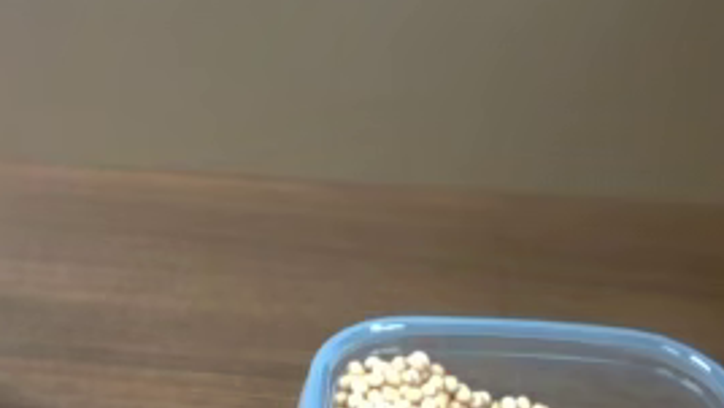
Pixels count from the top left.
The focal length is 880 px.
the depth at the surface at (112, 141)? Tell me briefly. Depth: 0.623 m.
If you measured from the camera, would the surface at (474, 349) or the surface at (366, 171) be closer? Tell me briefly. The surface at (474, 349) is closer.
Give me the depth of the surface at (147, 241). Tell me briefly. 0.533 m.
